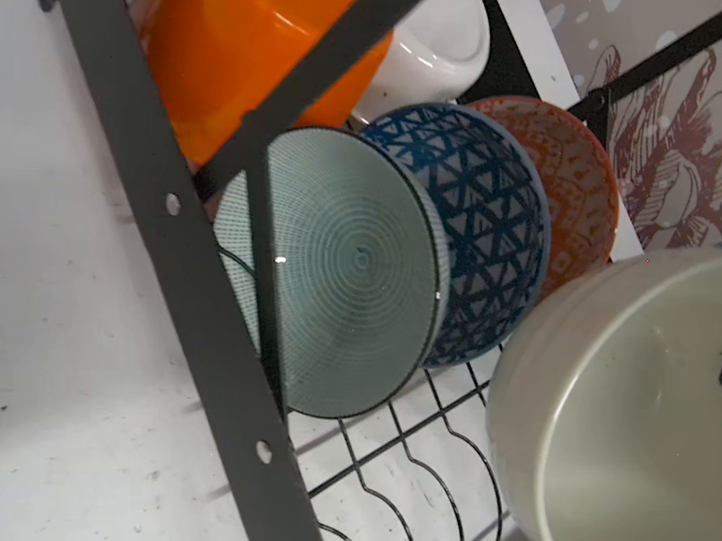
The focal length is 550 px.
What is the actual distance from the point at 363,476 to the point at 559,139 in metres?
0.182

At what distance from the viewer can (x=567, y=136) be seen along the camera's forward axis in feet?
0.986

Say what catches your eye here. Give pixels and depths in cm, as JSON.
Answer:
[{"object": "teal bowl", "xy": [336, 274], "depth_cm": 22.6}, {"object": "cream bowl", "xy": [657, 432], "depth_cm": 24.9}]

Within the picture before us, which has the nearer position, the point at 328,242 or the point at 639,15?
the point at 328,242

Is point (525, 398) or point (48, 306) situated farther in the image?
point (48, 306)

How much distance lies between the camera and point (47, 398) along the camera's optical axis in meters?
0.198

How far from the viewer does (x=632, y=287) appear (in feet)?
0.619

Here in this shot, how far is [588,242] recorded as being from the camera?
293mm

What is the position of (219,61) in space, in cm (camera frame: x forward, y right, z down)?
(21.5, -5.6, -7.6)

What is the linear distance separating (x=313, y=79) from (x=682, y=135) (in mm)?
594

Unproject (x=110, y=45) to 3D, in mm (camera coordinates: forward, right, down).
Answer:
(212, -102, -86)

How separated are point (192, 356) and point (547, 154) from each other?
0.637 ft

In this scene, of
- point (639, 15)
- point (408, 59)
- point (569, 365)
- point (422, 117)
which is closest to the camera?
point (569, 365)

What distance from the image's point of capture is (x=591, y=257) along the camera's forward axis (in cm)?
29.2

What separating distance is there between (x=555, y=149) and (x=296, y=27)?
145 mm

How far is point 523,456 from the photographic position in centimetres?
18.5

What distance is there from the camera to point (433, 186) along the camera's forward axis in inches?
10.79

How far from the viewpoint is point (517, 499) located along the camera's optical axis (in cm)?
19.2
